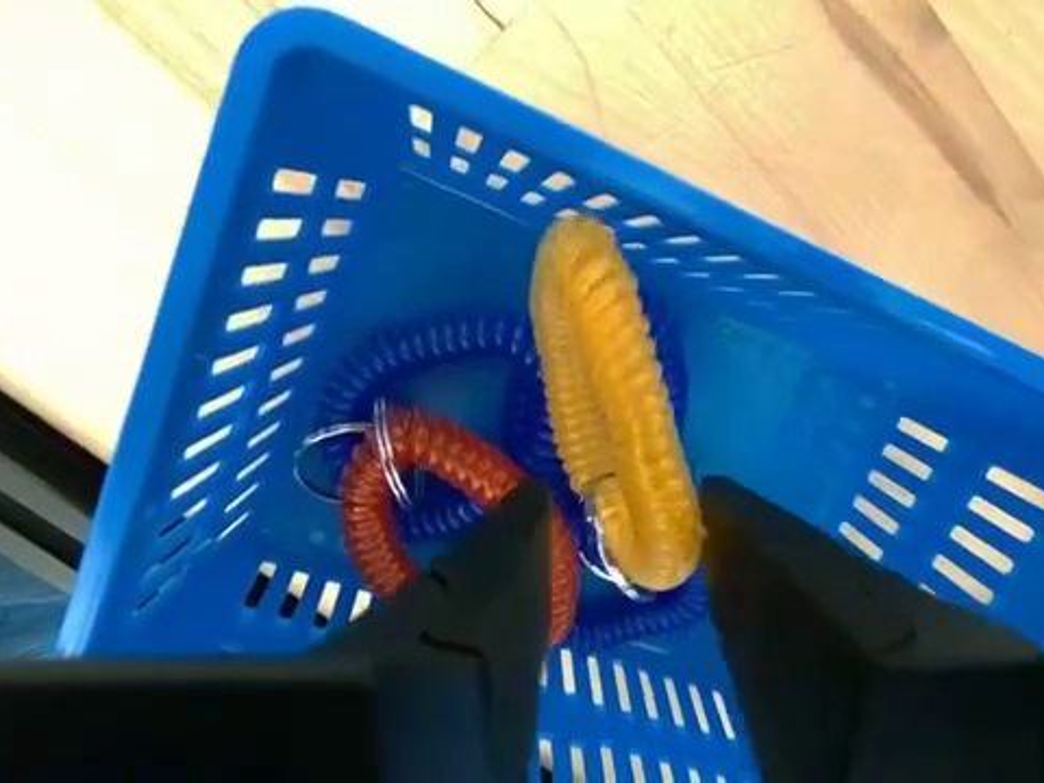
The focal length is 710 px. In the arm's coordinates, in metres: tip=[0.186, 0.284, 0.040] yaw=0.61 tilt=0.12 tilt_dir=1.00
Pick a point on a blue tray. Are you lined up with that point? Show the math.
Blue tray: pixel (266, 305)
Spot straight below the gripper: (635, 509)
Offset right in the image ≈ -0.055 m
Offset up in the image ≈ 0.030 m
Image right, in the arm's axes = (cos(yaw), sin(yaw)) = (cos(0.61), sin(0.61)) = (0.820, 0.573)
Image up, in the arm's axes = (-sin(yaw), cos(yaw)) = (-0.573, 0.820)
Move = offset right × image right + offset up × image up = -0.055 × (0.820, 0.573) + 0.030 × (-0.573, 0.820) = (-0.062, -0.007) m
Target = tip + move = (0.186, 0.284) + (-0.062, -0.007) = (0.124, 0.277) m
Length of the move = √((-0.062)² + (-0.007)²) = 0.062 m
Lined up (within 0.02 m)? 0.062 ≥ 0.02, so no
